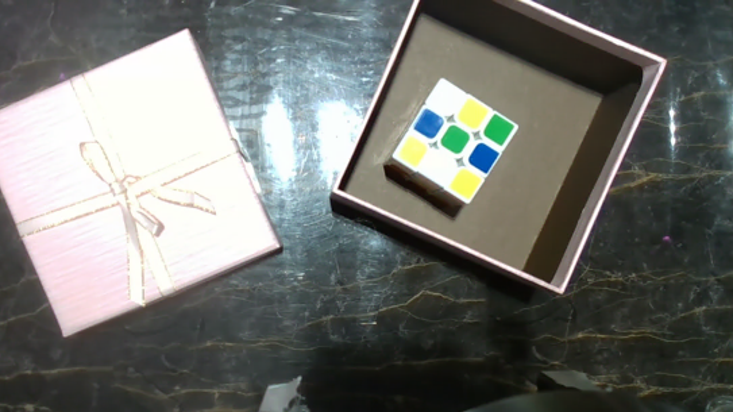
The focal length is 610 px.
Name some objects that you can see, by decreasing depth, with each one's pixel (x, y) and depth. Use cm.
open gift box: [578, 95]; 41.9 cm
rubik's cube: [450, 149]; 36.4 cm

